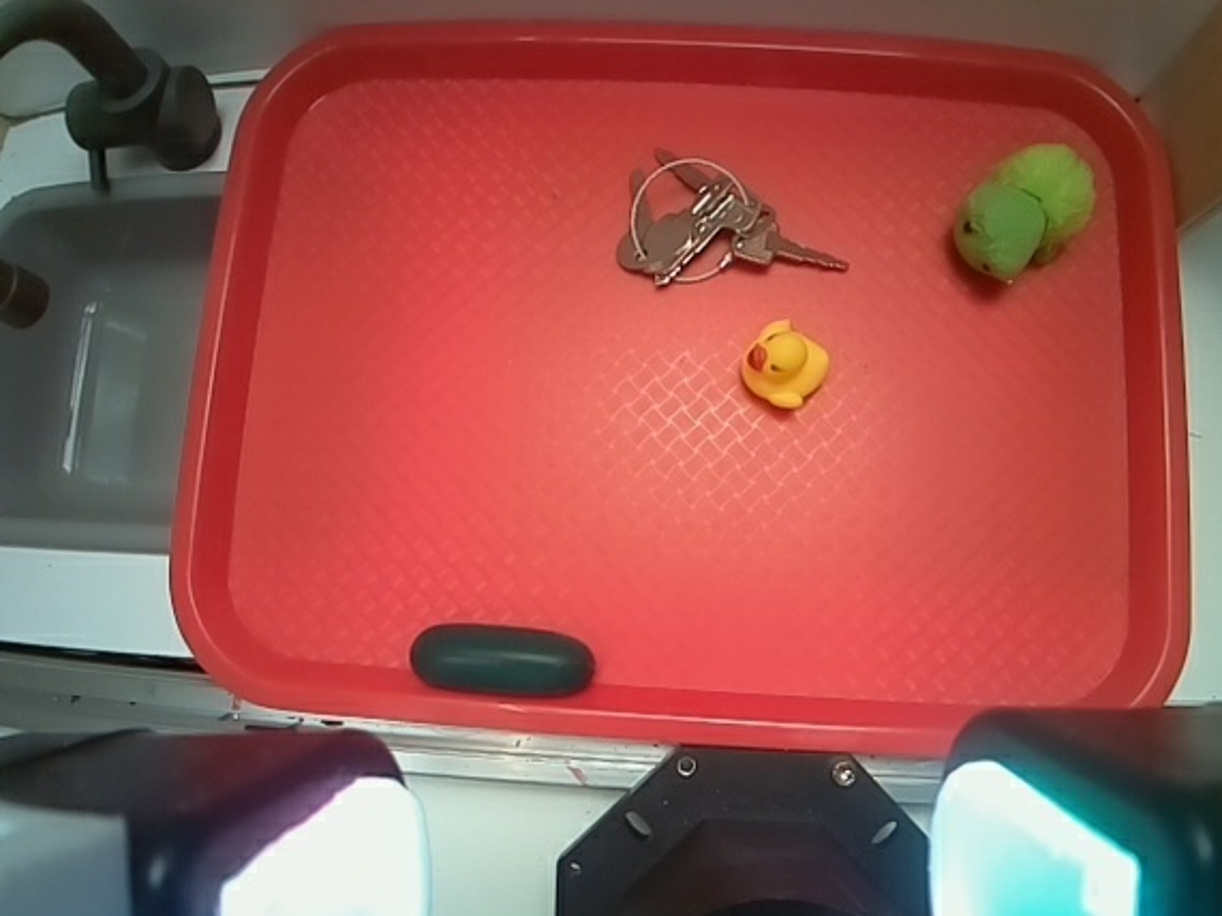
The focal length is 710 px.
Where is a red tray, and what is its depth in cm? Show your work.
Location: (215, 536)
Endpoints: (197, 359), (1182, 413)
Size in pixels = √((1182 - 197)² + (413 - 359)²) = 986 px
Actual size ≈ 42.4 cm
Distance from the camera = focal length × actual size / size in pixels = 710 × 42.4 / 986 = 30.5 cm
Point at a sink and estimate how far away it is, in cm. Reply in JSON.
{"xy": [97, 367], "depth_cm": 32.5}
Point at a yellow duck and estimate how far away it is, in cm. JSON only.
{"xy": [786, 367], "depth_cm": 29.2}
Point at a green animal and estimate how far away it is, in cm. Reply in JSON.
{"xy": [1026, 215], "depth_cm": 28.6}
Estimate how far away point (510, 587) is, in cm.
30.0
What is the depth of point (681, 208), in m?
0.31
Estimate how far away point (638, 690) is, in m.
0.29
